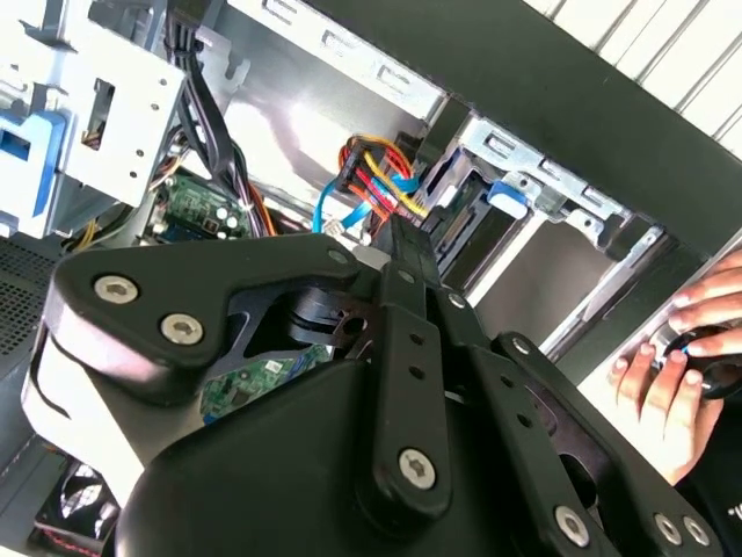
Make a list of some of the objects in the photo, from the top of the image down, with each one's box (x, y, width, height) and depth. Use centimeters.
black cable bundle: [166, 14, 106, 223], 21.6 cm
green circuit board: [161, 174, 89, 67], 35.0 cm
green circuit board: [201, 345, 128, 79], 43.9 cm
black computer fan: [35, 461, 84, 94], 34.4 cm

